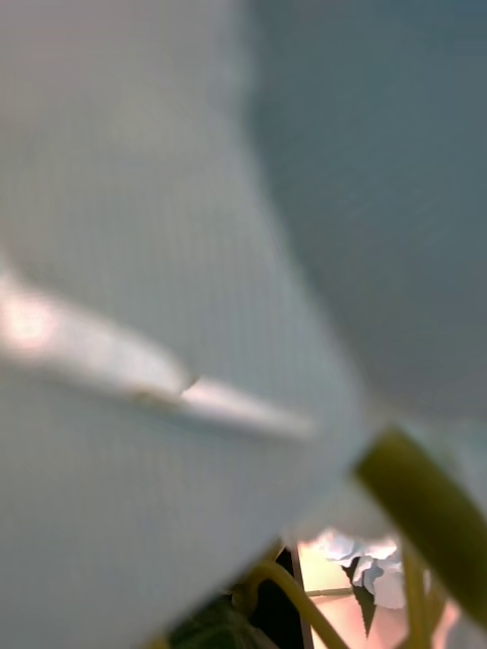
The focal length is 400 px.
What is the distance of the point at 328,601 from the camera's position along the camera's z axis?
41.2cm

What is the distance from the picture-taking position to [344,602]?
401 mm
